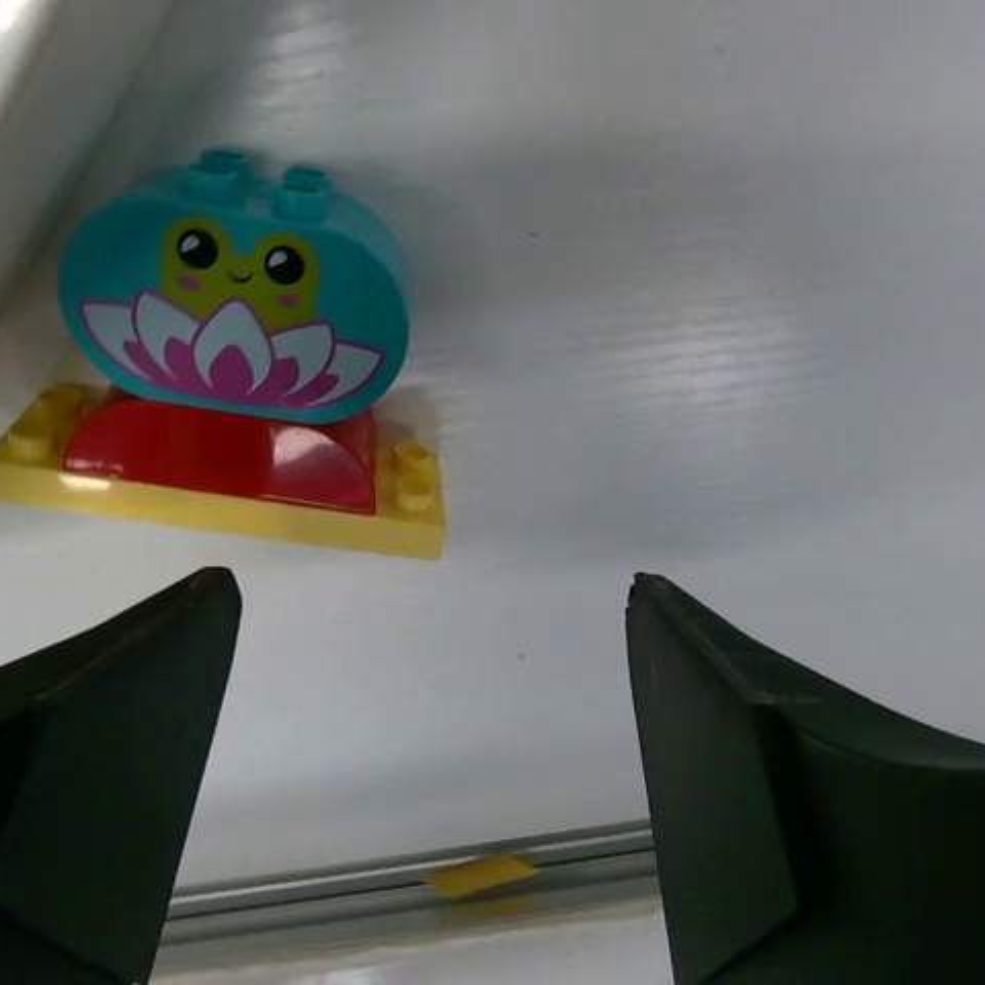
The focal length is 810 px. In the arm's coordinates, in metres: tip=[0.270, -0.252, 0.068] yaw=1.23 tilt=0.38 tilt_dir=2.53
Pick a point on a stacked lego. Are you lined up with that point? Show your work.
Stacked lego: pixel (232, 390)
Going straight down, the gripper lands at: (410, 503)
Offset right in the image ≈ -0.034 m
Offset up in the image ≈ 0.029 m
Image right, in the arm's axes = (cos(yaw), sin(yaw)) = (cos(1.23), sin(1.23)) = (0.334, 0.942)
Image up, in the arm's axes = (-sin(yaw), cos(yaw)) = (-0.942, 0.334)
Move = offset right × image right + offset up × image up = -0.034 × (0.334, 0.942) + 0.029 × (-0.942, 0.334) = (-0.039, -0.022) m
Goal = tip + move = (0.270, -0.252) + (-0.039, -0.022) = (0.231, -0.274) m
Length of the move = √((-0.039)² + (-0.022)²) = 0.045 m
Lined up (within 0.02 m)? 0.045 ≥ 0.02, so no
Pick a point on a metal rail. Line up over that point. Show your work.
Metal rail: pixel (411, 883)
Going straight down, the gripper lands at: (410, 503)
Offset right in the image ≈ -0.002 m
Offset up in the image ≈ -0.179 m
Image right, in the arm's axes = (cos(yaw), sin(yaw)) = (cos(1.23), sin(1.23)) = (0.334, 0.942)
Image up, in the arm's axes = (-sin(yaw), cos(yaw)) = (-0.942, 0.334)
Move = offset right × image right + offset up × image up = -0.002 × (0.334, 0.942) + (-0.179) × (-0.942, 0.334) = (0.168, -0.062) m
Goal = tip + move = (0.270, -0.252) + (0.168, -0.062) = (0.438, -0.314) m
Length of the move = √(0.168² + (-0.062)²) = 0.179 m
Lined up before moving (within 0.02 m)? 0.179 ≥ 0.02, so no
